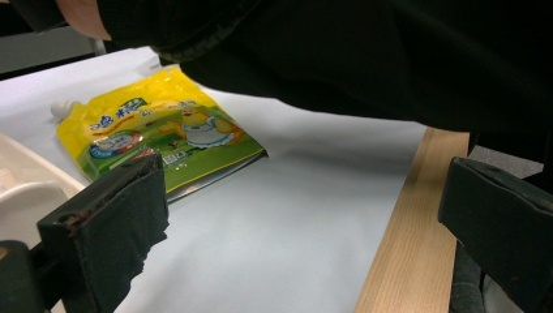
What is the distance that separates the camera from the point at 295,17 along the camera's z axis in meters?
0.157

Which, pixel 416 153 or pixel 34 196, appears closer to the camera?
pixel 34 196

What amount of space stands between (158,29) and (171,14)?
0.53 inches

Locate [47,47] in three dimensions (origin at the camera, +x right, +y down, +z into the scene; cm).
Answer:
(-117.1, -55.8, 143.4)

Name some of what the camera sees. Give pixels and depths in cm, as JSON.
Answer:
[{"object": "yellow-green pouch", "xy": [157, 133], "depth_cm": 25.0}]

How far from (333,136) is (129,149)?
0.194 m

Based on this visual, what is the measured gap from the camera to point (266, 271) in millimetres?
175

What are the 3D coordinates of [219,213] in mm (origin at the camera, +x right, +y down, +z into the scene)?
(-42, 42, 211)

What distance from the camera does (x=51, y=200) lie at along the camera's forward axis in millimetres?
96

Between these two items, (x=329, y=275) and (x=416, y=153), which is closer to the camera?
(x=329, y=275)

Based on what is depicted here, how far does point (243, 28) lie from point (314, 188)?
0.440ft

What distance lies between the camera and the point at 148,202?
78mm

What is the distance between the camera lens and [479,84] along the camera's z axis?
0.162 meters

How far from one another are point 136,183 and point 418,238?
8.51 inches

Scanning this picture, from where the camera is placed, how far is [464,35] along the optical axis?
0.152m

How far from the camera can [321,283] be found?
0.170 m

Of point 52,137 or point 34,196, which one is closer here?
point 34,196

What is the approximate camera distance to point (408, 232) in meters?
0.225
